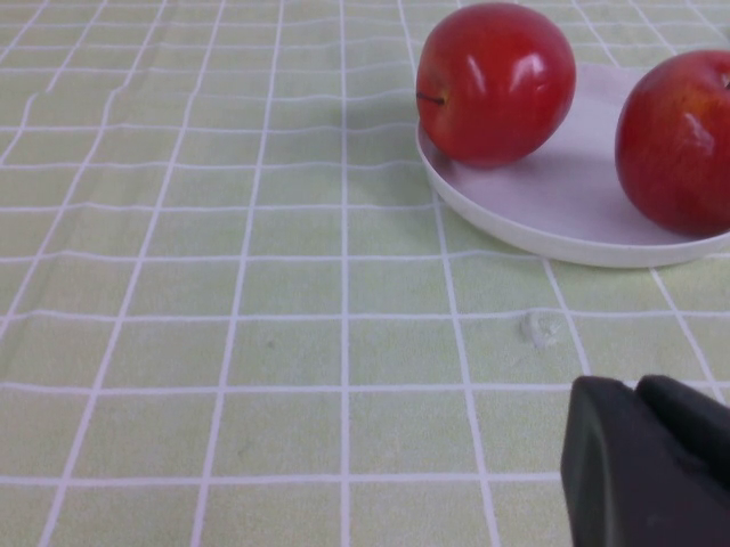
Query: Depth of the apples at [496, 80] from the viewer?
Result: approx. 32.7 cm
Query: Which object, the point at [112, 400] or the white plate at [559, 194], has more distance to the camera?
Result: the white plate at [559, 194]
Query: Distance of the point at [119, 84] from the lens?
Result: approx. 45.0 cm
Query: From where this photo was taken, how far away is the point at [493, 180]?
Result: approx. 37.1 cm
